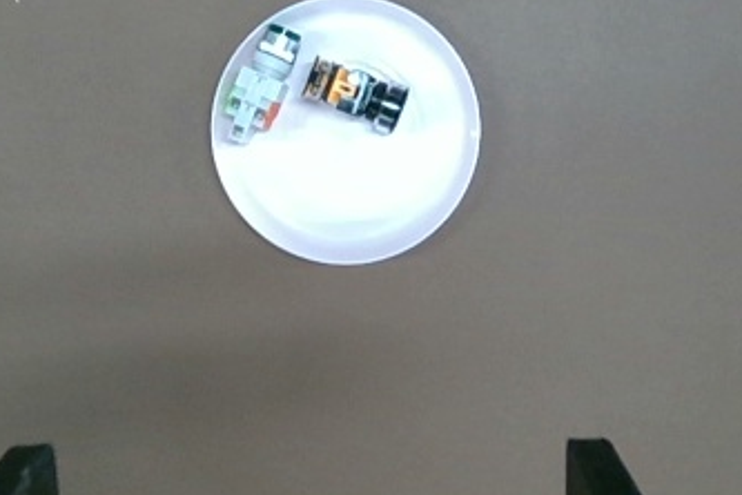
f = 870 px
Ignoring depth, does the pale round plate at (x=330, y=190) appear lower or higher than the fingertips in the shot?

Higher

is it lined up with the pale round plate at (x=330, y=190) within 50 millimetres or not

Yes

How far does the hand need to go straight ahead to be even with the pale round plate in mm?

Roughly 441 millimetres

